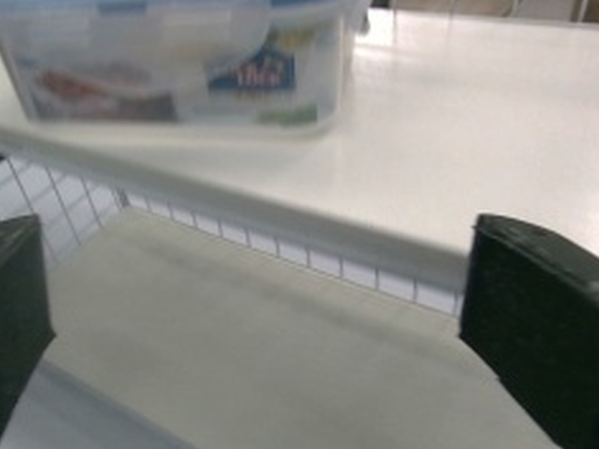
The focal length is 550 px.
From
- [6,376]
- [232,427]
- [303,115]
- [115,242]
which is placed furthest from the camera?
[115,242]

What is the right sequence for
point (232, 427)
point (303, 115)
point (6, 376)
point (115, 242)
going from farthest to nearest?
point (115, 242), point (232, 427), point (303, 115), point (6, 376)

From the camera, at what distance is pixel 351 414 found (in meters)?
0.310

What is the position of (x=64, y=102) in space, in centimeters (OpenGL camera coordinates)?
(-9.9, 5.1, -22.1)

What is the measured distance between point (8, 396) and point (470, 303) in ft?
0.254

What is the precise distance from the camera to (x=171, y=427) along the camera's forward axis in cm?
30.8

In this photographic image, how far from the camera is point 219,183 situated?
189 millimetres

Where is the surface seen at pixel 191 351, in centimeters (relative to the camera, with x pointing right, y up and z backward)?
(-7.1, -8.2, -35.1)

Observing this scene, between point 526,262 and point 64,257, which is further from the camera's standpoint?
point 64,257

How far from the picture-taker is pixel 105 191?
532 mm

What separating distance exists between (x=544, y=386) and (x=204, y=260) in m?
0.352

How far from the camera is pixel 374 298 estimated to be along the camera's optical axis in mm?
377

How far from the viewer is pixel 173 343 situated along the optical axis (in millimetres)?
357

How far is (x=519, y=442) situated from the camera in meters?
0.294

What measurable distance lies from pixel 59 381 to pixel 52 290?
8.2 centimetres

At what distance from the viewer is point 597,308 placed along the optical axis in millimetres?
76

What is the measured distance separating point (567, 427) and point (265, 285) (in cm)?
31.9

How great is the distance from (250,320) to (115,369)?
0.307ft

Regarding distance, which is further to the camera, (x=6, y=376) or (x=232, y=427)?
(x=232, y=427)

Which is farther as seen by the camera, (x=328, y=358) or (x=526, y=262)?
(x=328, y=358)

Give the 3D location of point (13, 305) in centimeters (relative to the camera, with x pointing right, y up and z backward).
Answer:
(-4.3, -1.2, -7.8)

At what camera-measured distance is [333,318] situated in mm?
366

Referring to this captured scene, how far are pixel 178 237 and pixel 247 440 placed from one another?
7.67 inches
